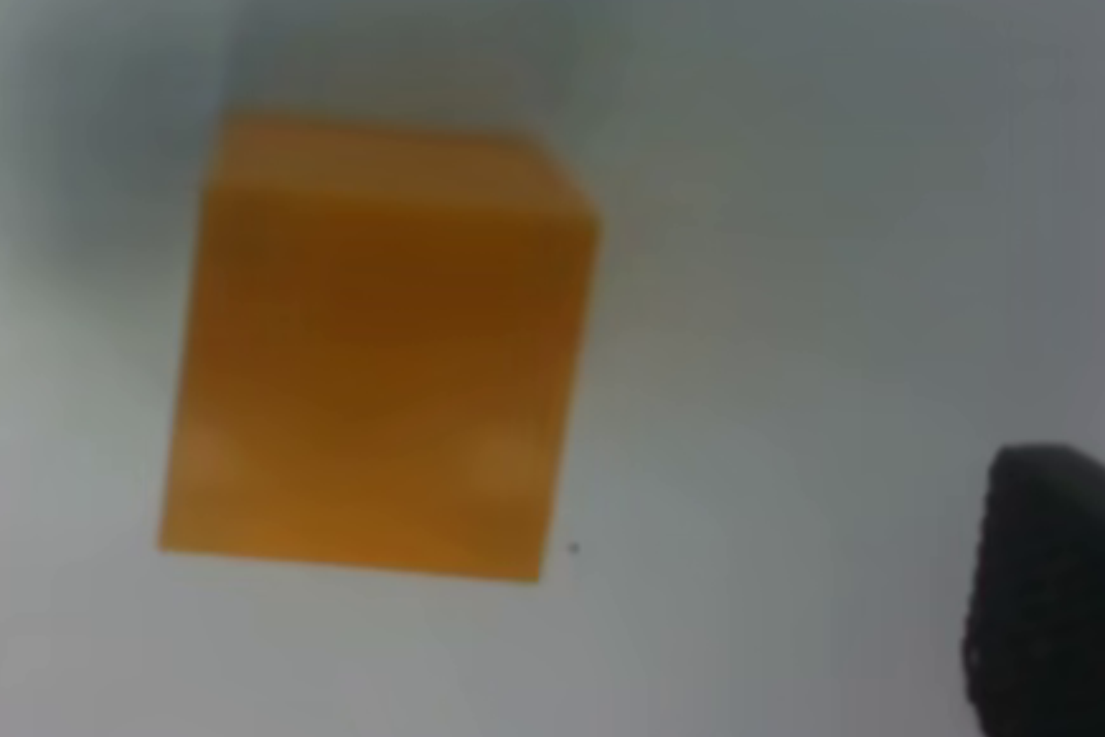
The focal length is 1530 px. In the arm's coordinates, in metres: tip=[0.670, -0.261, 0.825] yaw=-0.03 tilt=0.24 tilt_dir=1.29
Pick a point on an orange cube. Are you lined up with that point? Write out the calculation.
Orange cube: pixel (384, 349)
Going straight down, the gripper lands at: (354, 408)
Gap right in the picture ≈ 0.004 m
Gap up in the picture ≈ 0.005 m
Picture right, in the arm's axes = (cos(yaw), sin(yaw)) = (cos(-0.03), sin(-0.03)) = (1.000, -0.030)
Picture up, in the arm's axes = (-sin(yaw), cos(yaw)) = (0.030, 1.000)
Move = gap right * picture right + gap up * picture up = 0.004 * (1.000, -0.030) + 0.005 * (0.030, 1.000) = (0.004, 0.005) m
Goal = tip + move = (0.670, -0.261) + (0.004, 0.005) = (0.674, -0.256) m
Distance to move = sqrt(0.004^2 + 0.005^2) = 0.006 m
Lined up (within 0.02 m)? 0.006 < 0.02, so yes
